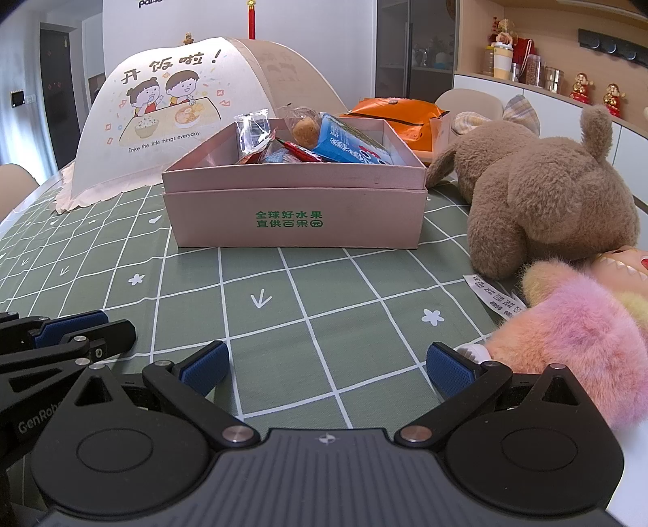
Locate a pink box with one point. (295, 219)
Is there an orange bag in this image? yes
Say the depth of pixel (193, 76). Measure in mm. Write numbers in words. three hundred sixty-seven millimetres
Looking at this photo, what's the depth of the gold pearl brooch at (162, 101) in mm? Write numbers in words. not in frame
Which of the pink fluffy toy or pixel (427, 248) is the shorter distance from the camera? the pink fluffy toy
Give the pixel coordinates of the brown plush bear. (543, 194)
